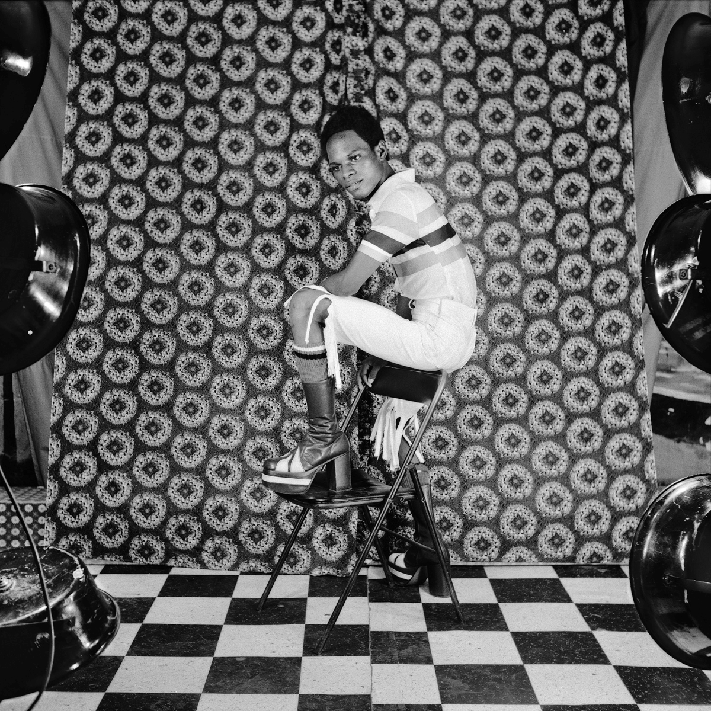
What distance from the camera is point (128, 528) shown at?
3223 mm

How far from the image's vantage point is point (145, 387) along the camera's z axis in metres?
3.21

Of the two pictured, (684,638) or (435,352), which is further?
(435,352)

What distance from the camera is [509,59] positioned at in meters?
3.15

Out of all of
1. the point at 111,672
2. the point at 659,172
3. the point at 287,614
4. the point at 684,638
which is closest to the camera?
the point at 684,638

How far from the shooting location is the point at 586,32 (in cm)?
315

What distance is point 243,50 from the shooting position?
10.3 feet

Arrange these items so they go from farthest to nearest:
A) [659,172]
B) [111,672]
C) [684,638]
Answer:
[659,172] > [111,672] > [684,638]

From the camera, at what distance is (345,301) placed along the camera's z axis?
2.51 metres

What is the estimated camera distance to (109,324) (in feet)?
10.5

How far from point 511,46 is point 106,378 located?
2207 millimetres

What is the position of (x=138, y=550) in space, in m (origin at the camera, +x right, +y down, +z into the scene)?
(-0.92, 0.83, 3.21)

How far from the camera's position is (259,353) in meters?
3.15

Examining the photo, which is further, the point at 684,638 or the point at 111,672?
the point at 111,672

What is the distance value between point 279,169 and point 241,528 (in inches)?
59.5

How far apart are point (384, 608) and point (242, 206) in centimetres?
170

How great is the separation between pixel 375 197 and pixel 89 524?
1.85m

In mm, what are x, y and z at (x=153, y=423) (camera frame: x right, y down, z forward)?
(-858, 288, 3207)

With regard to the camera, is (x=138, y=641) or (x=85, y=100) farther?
(x=85, y=100)

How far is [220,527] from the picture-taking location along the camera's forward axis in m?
3.19

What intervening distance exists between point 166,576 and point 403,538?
3.47 feet

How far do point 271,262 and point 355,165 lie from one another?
0.64m

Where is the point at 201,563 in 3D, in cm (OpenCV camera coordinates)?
(-65, 88, 319)
